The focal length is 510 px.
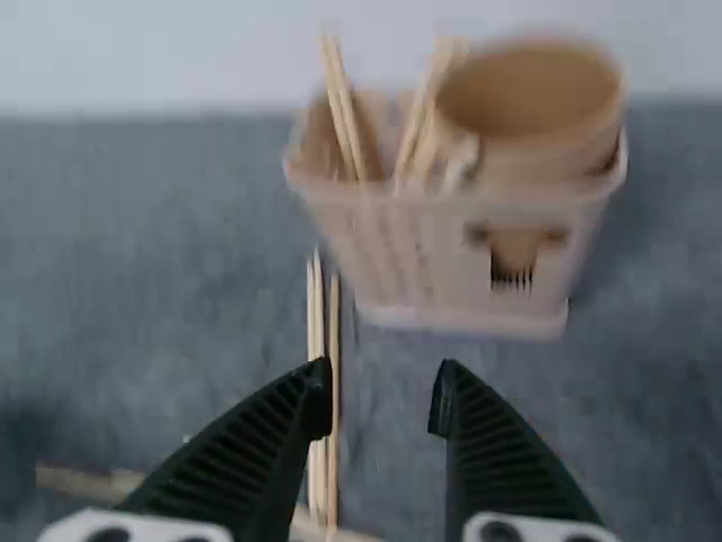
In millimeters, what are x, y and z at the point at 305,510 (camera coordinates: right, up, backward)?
(-40, -145, -310)

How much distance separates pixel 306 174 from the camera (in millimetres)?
243

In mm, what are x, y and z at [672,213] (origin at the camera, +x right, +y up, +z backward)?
(207, 39, -351)

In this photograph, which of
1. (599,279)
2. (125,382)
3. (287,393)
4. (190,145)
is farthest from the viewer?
(190,145)

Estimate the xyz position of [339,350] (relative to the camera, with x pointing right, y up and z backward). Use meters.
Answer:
(-0.023, -0.056, -0.356)

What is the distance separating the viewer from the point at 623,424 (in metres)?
0.294

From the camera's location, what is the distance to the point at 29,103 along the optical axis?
575 mm

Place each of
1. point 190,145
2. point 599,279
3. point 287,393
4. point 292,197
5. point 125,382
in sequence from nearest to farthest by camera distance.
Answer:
1. point 287,393
2. point 599,279
3. point 125,382
4. point 292,197
5. point 190,145

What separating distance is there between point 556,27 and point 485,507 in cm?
42.0

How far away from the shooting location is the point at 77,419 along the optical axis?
1.243 ft

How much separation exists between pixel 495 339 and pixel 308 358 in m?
0.130

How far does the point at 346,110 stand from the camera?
0.269m

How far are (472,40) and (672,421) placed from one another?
324 millimetres

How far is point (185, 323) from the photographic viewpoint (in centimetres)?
40.0

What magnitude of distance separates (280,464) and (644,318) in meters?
0.297

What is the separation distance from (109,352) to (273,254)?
0.149m

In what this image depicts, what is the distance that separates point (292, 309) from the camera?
15.07 inches

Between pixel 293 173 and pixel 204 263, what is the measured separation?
21.8 centimetres

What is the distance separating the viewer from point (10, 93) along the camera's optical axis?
0.565 metres

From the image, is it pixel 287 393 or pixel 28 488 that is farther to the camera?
pixel 28 488

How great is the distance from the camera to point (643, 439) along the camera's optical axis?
0.945 ft

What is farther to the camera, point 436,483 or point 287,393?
point 436,483
